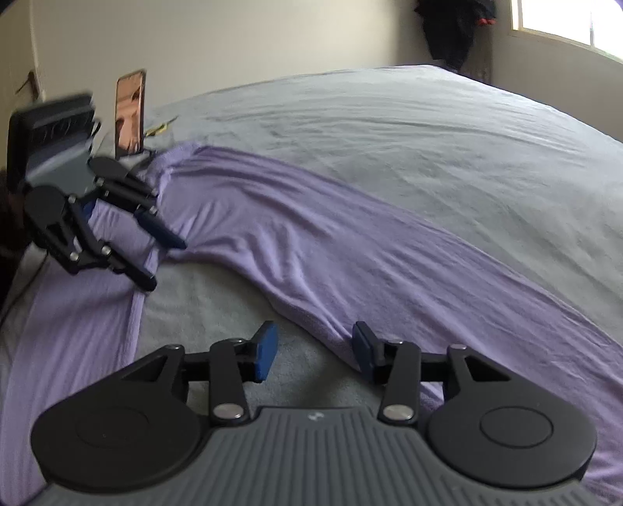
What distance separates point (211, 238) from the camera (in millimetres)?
253

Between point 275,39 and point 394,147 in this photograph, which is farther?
point 275,39

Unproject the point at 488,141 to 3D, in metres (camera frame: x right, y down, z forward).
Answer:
(0.299, -0.201, 0.398)

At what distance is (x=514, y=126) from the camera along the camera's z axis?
0.480 meters

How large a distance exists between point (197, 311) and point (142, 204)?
131 millimetres

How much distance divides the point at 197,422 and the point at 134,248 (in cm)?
26.3

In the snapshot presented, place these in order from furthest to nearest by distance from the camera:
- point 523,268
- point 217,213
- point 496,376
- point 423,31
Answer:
point 423,31 > point 217,213 > point 523,268 > point 496,376

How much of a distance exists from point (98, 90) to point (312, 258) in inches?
75.00

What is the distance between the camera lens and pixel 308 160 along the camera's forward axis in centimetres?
36.5

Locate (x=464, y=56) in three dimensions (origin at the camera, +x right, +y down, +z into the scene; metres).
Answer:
(1.165, -1.564, 1.593)

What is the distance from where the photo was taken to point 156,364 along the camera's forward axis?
0.254ft

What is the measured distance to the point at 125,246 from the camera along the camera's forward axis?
0.261 metres

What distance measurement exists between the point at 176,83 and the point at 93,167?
166.1cm

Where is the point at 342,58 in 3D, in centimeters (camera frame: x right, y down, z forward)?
(21.2, -144.5, 172.2)

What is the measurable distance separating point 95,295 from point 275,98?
752 mm

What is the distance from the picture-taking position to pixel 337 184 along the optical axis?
1.005 feet

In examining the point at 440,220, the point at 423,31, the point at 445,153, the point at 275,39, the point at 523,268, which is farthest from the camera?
the point at 423,31

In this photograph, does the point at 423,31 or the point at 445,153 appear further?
the point at 423,31

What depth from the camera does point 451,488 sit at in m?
0.033

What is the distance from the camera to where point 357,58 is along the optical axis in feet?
5.753

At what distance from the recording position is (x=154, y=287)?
20.6 cm

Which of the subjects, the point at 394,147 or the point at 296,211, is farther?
the point at 394,147
